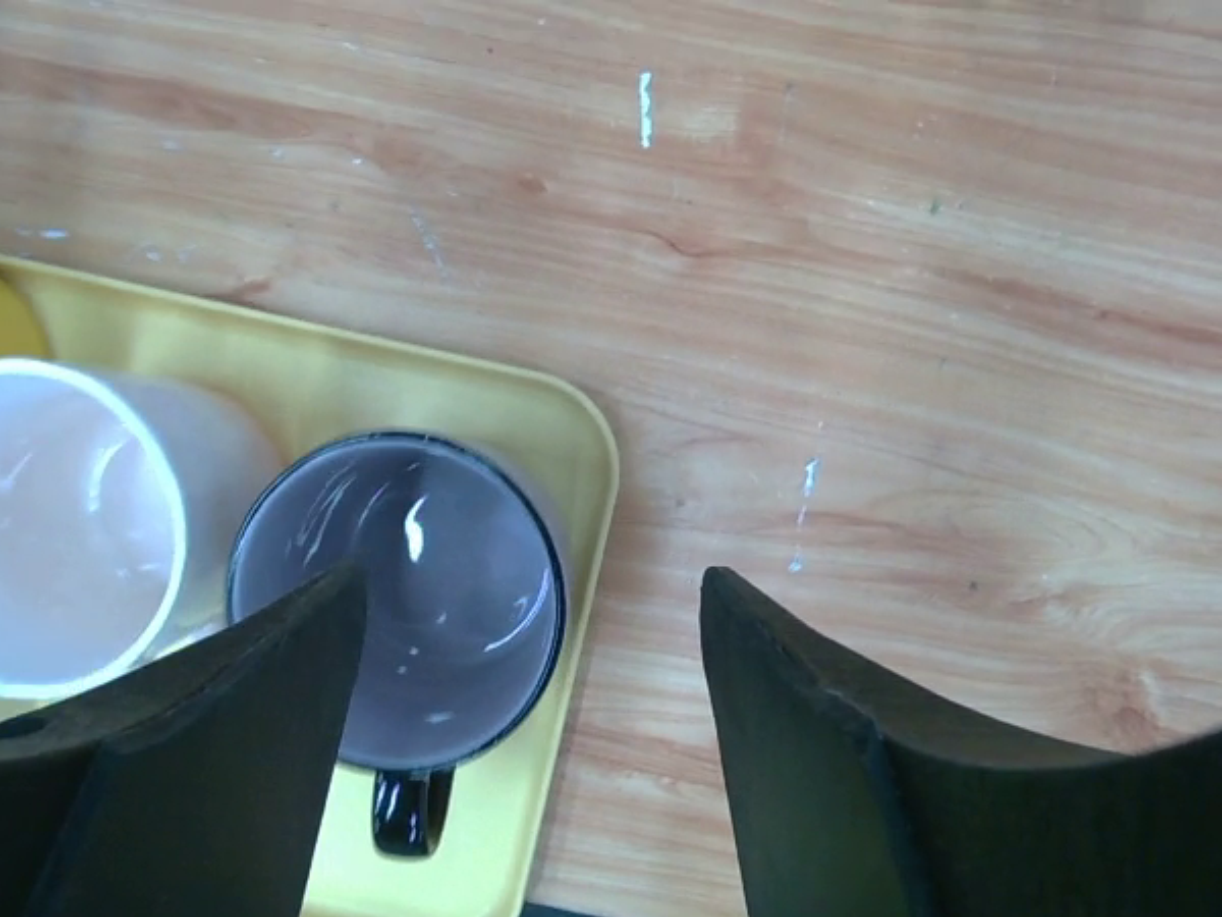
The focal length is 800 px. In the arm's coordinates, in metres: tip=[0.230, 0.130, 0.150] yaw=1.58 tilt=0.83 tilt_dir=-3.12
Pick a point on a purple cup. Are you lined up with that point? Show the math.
Purple cup: pixel (408, 591)
Going straight down, the gripper lands at: (554, 524)
Error right in the picture ≈ -0.052 m
Error up in the picture ≈ -0.024 m
Picture right, in the arm's axes = (cos(yaw), sin(yaw)) = (cos(1.58), sin(1.58)) = (-0.009, 1.000)
Picture up, in the arm's axes = (-sin(yaw), cos(yaw)) = (-1.000, -0.009)
Move = error right × picture right + error up × picture up = -0.052 × (-0.009, 1.000) + (-0.024) × (-1.000, -0.009) = (0.024, -0.052) m
Goal = tip + move = (0.230, 0.130) + (0.024, -0.052) = (0.254, 0.078) m
Length of the move = √(0.024² + (-0.052)²) = 0.057 m
Lined up (within 0.02 m)? 0.057 ≥ 0.02, so no
